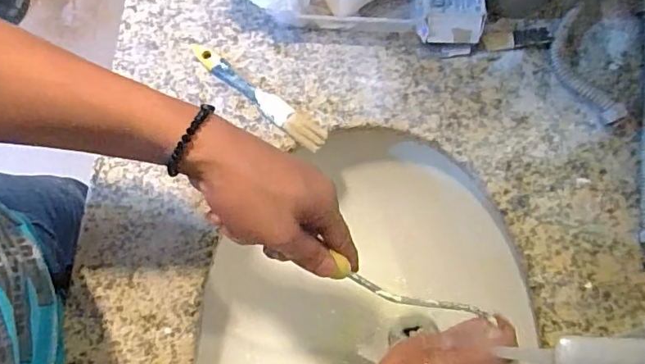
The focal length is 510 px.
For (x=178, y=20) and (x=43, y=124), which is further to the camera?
(x=178, y=20)

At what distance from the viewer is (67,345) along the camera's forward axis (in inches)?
18.41

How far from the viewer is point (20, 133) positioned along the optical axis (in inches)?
12.93

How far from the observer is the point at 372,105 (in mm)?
534

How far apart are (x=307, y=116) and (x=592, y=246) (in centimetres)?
30.8

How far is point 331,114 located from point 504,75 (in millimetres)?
192

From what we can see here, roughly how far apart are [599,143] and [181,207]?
0.431 metres

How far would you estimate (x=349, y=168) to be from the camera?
1.964 feet

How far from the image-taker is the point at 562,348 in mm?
383

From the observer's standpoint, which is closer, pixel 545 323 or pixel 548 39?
pixel 545 323

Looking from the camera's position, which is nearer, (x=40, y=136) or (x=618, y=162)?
(x=40, y=136)

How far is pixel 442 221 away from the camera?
22.83 inches

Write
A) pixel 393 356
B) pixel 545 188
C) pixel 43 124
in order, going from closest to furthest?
pixel 43 124
pixel 393 356
pixel 545 188

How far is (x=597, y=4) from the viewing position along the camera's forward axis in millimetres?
560

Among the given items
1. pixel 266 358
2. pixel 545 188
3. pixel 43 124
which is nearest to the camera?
pixel 43 124

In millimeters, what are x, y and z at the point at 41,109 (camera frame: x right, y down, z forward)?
(-171, -44, 306)

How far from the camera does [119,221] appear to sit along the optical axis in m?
0.500

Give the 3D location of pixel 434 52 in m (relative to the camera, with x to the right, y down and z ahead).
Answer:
(0.121, -0.140, 0.550)

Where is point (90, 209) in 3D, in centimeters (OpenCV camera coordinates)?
(-23.1, 2.7, 50.3)

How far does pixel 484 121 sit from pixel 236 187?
31.2 cm

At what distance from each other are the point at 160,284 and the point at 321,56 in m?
0.287

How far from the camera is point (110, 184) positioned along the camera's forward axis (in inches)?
20.04

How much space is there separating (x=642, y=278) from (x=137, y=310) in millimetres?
481
